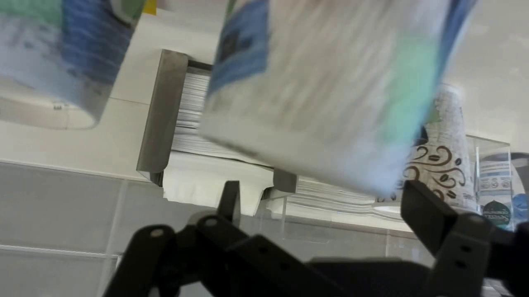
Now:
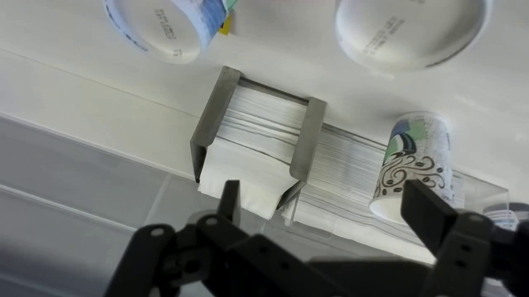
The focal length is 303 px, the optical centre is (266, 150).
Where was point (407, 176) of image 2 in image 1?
[420, 176]
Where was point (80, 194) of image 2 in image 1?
[18, 228]
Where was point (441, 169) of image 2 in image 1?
[459, 160]
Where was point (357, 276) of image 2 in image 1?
on the gripper
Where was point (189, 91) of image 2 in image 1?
[125, 80]
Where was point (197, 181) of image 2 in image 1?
[160, 187]
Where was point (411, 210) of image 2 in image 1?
on the gripper
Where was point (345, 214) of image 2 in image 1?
[341, 207]
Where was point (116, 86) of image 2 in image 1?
hidden
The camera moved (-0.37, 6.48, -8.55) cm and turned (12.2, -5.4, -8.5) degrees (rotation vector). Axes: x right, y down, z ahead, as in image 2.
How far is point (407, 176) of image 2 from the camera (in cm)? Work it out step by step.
In image 1: (420, 176)
Lens distortion: small
Without the rotation = (420, 176) rotated by (-12.2, 5.4, 8.5) degrees = (456, 274)
Disparity in y = 274 - 176 = 98 px
Pixels from centre = 274 - 150 = 124 px
Depth = (focal length × move down - pixels from centre × move ahead) / disparity = (303 × 6.48 - 124 × (-8.55)) / 98 = (1963.44 - (-1060.2)) / 98 = 3023.64 / 98 = 30.9 cm
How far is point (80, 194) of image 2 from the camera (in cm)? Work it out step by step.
In image 1: (18, 228)
Lens distortion: small
Without the rotation = (18, 228) rotated by (-12.2, 5.4, 8.5) degrees = (35, 256)
Disparity in y = 256 - 194 = 62 px
Pixels from centre = 256 - 150 = 106 px
Depth = (focal length × move down - pixels from centre × move ahead) / disparity = (303 × 6.48 - 106 × (-8.55)) / 62 = (1963.44 - (-906.3)) / 62 = 2869.74 / 62 = 46.3 cm
